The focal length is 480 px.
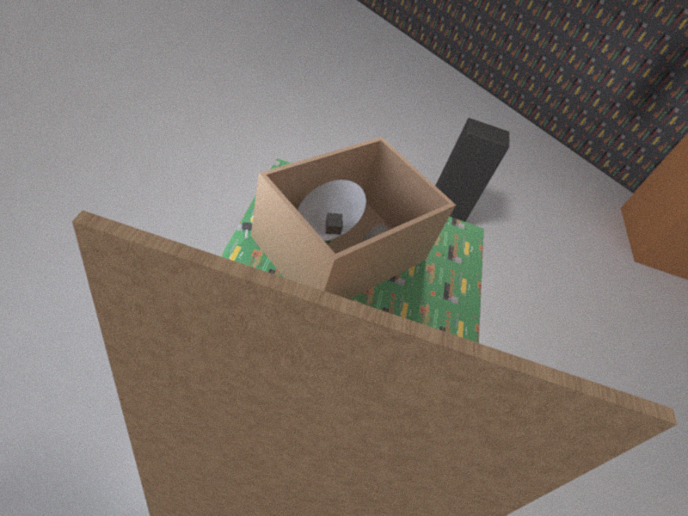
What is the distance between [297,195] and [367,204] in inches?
11.16

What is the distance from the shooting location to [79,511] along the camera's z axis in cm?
157.7

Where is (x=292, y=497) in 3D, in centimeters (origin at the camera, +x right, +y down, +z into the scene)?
(-11.1, 52.1, 105.4)

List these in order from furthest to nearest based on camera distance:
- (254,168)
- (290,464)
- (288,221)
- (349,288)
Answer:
(254,168), (349,288), (288,221), (290,464)

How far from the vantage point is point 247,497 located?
1131 mm

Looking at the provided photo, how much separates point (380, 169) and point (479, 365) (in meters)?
0.92

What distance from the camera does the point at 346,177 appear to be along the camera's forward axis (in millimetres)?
1376

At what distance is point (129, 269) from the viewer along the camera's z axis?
583mm

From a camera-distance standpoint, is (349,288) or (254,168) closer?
(349,288)

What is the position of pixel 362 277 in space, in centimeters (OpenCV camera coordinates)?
(4.5, 4.8, 119.1)

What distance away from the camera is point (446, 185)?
2747mm

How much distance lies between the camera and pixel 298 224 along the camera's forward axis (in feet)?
3.56

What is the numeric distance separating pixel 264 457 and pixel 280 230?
0.51 m

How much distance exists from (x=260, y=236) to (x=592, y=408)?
0.89 meters

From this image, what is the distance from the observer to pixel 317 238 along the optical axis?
1.05 m

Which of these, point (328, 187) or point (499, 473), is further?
point (328, 187)

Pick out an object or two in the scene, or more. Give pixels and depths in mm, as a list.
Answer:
- cube [334,224]: 1134 mm
- plate [333,202]: 1262 mm

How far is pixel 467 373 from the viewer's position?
575mm
